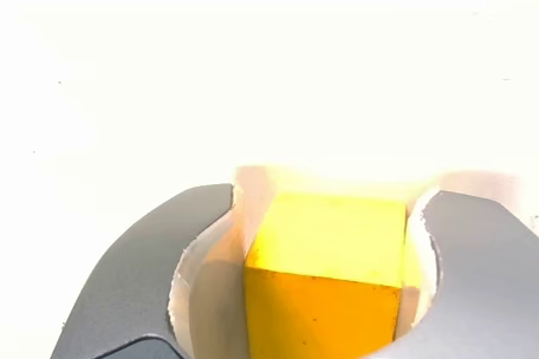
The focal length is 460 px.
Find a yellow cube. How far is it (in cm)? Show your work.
Pixel: (323, 269)
Opposite edges: (243, 279), (400, 288)
Size in the image = √((400 - 243)² + (288 - 279)²) = 157 px
Physical size ≈ 3.8 cm
Depth = focal length × physical size / size in the image = 460 × 3.8 / 157 = 11.1 cm
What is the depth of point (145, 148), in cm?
15.6
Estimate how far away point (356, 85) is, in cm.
12.4
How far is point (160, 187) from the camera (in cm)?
16.4
